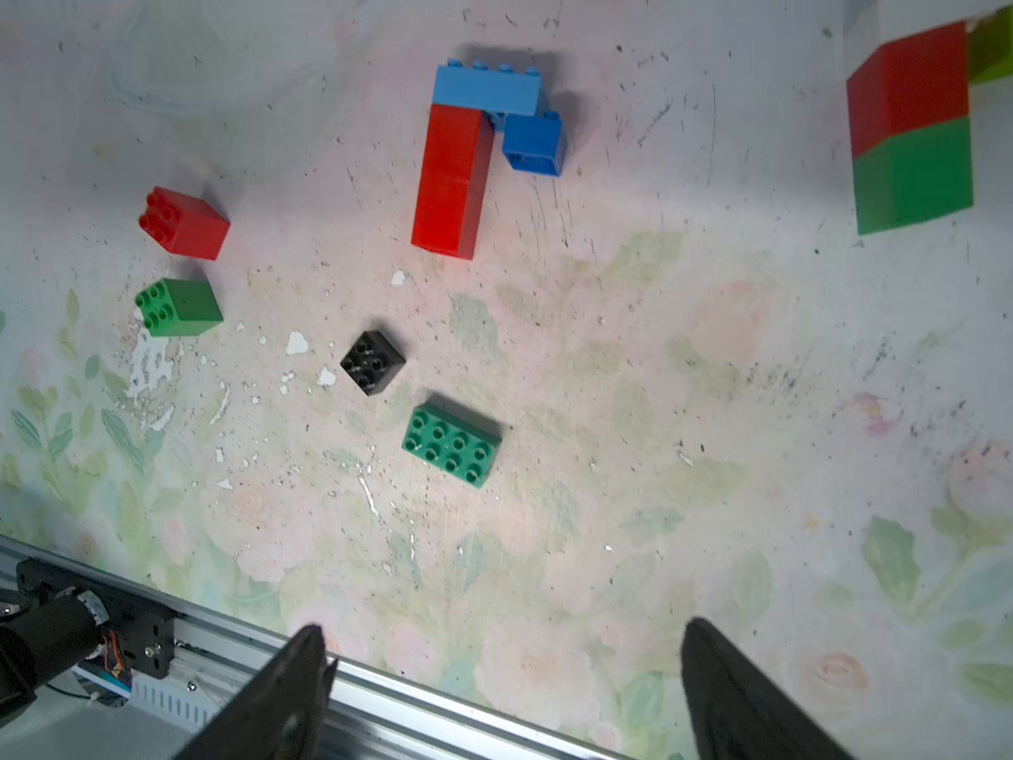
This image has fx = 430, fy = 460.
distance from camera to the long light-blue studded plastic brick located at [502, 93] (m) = 0.248
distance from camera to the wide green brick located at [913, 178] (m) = 0.206
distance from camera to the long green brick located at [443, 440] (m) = 0.300
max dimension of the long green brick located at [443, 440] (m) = 0.062
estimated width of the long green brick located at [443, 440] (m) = 0.036
